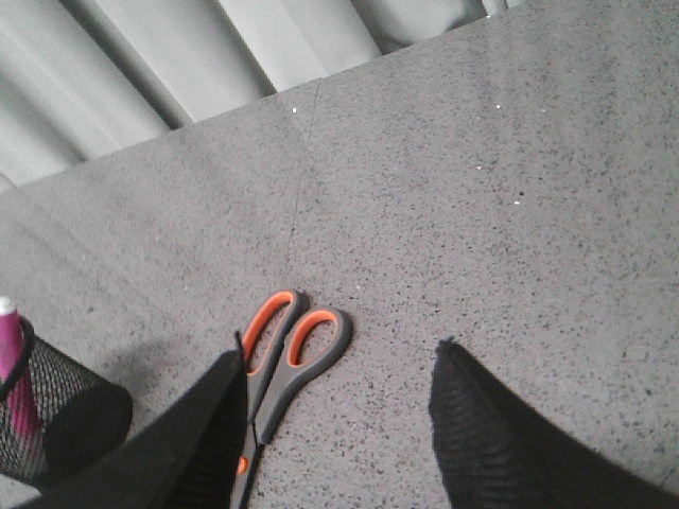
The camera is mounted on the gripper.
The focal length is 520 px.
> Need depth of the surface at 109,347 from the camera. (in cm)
42.6 centimeters
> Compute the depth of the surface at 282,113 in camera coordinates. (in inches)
22.2 inches
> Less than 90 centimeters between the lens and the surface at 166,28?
Yes
